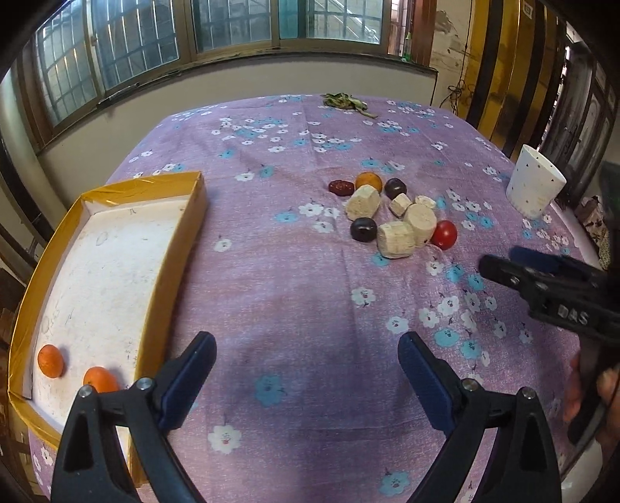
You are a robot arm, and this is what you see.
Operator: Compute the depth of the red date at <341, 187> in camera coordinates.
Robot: 10.1 in.
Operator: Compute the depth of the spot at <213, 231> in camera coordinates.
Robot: 9.4 in.
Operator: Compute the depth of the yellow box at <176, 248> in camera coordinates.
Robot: 7.3 in.
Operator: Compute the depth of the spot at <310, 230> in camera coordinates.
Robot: 9.1 in.
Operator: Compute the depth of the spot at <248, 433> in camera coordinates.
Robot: 5.1 in.
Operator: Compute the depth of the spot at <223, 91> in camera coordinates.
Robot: 36.5 in.
